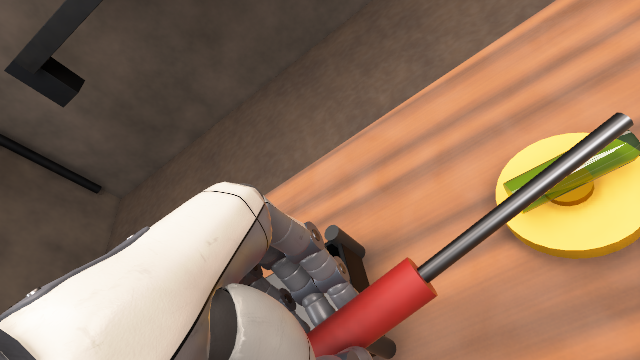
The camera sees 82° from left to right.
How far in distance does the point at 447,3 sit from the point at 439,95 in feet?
5.61

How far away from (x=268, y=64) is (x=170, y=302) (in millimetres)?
2574

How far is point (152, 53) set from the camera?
91.09 inches

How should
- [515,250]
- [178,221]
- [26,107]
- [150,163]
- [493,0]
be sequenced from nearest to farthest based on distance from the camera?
1. [178,221]
2. [515,250]
3. [493,0]
4. [26,107]
5. [150,163]

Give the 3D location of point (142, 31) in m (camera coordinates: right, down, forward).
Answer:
(-1.074, -0.898, 2.214)

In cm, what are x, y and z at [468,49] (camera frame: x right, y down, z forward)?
(64.5, -56.7, 158.8)

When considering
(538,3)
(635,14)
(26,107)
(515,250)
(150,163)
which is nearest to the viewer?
(515,250)

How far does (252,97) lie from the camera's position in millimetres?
2620

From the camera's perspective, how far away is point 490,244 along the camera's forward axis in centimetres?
29.9

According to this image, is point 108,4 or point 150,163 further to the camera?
point 150,163

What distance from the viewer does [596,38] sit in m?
0.34

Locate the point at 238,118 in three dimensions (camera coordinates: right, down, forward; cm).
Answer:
(-57.4, -43.3, 257.5)

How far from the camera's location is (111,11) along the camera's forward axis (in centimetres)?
211.0

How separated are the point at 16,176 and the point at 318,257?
10.081 ft

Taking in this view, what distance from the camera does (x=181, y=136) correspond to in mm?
2774

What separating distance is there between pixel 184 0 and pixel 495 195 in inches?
90.88

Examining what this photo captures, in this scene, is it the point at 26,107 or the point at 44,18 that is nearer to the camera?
the point at 44,18

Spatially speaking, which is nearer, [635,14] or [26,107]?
[635,14]

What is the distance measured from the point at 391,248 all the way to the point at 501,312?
0.11 m

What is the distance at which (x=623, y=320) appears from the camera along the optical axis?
0.746 ft

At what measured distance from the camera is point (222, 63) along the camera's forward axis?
2.44 metres

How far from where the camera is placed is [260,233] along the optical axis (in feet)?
0.41

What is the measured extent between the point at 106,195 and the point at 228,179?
4.699 ft
